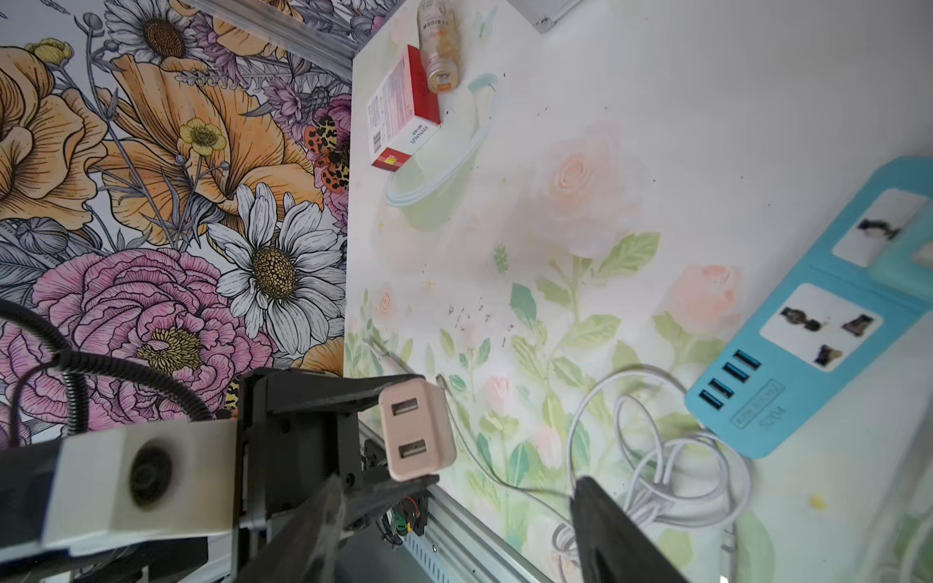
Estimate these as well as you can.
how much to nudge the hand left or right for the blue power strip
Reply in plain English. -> Approximately 20.2 centimeters right.
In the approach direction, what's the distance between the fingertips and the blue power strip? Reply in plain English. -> Close to 9.4 centimeters.
